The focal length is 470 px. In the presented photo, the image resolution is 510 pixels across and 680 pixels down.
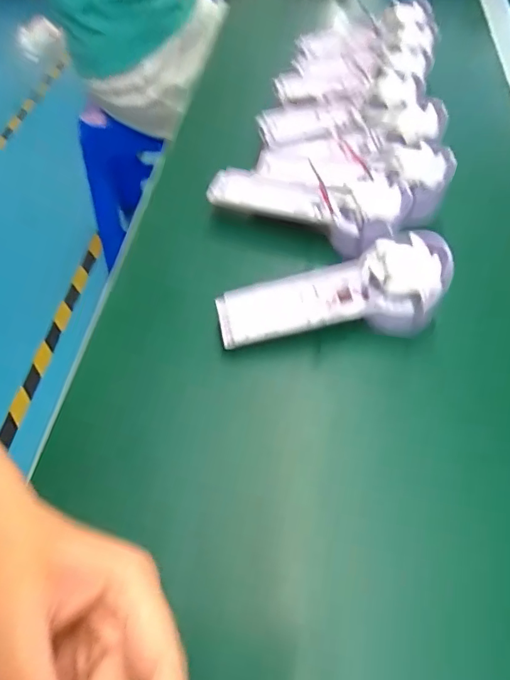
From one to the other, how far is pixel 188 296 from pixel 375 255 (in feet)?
0.894

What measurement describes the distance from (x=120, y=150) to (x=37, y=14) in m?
1.716

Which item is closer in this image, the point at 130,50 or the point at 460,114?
the point at 460,114

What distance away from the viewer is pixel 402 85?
512 millimetres

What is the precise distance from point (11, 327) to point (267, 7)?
4.237ft

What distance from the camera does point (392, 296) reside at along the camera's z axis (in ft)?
1.159

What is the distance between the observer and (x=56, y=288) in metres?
1.605

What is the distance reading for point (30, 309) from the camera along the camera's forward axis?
162.7cm

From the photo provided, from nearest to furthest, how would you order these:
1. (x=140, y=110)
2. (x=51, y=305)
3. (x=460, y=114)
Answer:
(x=460, y=114)
(x=140, y=110)
(x=51, y=305)

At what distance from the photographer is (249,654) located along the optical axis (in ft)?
1.576

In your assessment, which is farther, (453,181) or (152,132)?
(152,132)

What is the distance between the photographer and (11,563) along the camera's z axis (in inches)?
8.04

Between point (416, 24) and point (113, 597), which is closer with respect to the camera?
point (113, 597)

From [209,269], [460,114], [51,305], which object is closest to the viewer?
[209,269]

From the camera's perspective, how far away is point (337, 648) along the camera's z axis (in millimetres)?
473

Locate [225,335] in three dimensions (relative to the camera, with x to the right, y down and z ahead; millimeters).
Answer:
(-23, -3, 357)

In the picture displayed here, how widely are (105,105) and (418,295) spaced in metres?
0.928

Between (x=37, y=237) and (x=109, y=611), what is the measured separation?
5.458 ft

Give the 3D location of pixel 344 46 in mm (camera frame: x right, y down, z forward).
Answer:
(112, -366, 589)

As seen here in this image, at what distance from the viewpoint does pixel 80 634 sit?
0.691ft

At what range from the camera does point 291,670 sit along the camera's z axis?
18.40 inches

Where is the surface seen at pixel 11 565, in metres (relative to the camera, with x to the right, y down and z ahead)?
(-0.105, 0.097, 0.203)

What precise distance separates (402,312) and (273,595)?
1.107ft
